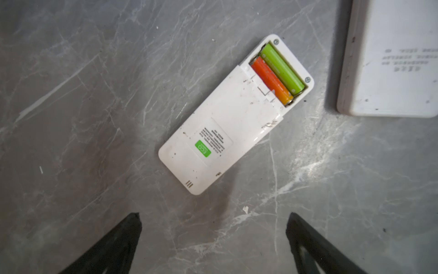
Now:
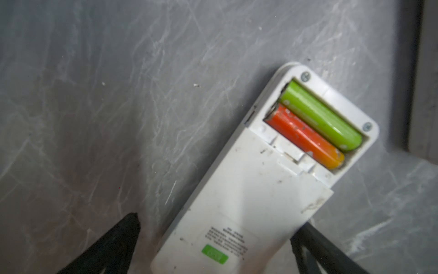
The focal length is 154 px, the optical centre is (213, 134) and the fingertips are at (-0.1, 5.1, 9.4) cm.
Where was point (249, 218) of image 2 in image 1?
[229, 126]
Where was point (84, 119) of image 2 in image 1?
[138, 48]
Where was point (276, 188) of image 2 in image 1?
[248, 107]
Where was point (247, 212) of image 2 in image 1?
[228, 121]
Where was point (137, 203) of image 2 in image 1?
[157, 114]
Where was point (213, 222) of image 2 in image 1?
[206, 124]
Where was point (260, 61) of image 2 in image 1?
[254, 33]
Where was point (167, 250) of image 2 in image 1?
[173, 140]
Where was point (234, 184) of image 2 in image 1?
[224, 100]
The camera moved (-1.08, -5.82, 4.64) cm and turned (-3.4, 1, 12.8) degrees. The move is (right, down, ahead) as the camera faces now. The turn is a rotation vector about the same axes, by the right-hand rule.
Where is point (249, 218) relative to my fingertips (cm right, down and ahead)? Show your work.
Match in image 1: (229, 126)
Lens distortion: small
Corrected for the turn = (229, 126) rotated by (3.4, -1, -12.8) degrees = (223, 114)
Shift in y = 114 - 218 = -104 px
Pixels from centre = 114 - 134 = -20 px
Depth = (focal length * move down - pixels from centre * move ahead) / shift = (154 * (-5.82) - (-20) * 4.64) / (-104) = (-896.28 - (-92.8)) / (-104) = -803.48 / (-104) = 7.7 cm
Right of the camera ≈ 1.8 cm
Down from the camera ≈ 4.0 cm
Offset = (right, down, depth) - fingertips = (1.8, 4.0, 7.7) - (-0.1, 5.1, 9.4) = (1.9, -1.1, -1.7) cm
Between the fingers? maybe
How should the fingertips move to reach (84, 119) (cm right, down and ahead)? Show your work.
Match in image 1: (138, 48)
Lens distortion: small, but non-square pixels can throw off triangulation
Estimated depth ≈ 9.2 cm
Right of the camera = (x - centre x) * depth / focal length = (84 - 213) * 9.2 / 154 = -7.7 cm
Down from the camera = (y - centre y) * depth / focal length = (119 - 134) * 9.2 / 154 = -0.9 cm
Offset = (right, down, depth) - fingertips = (-7.7, -0.9, 9.2) - (-0.1, 5.1, 9.4) = (-7.6, -6.0, -0.2) cm
Between the fingers? no
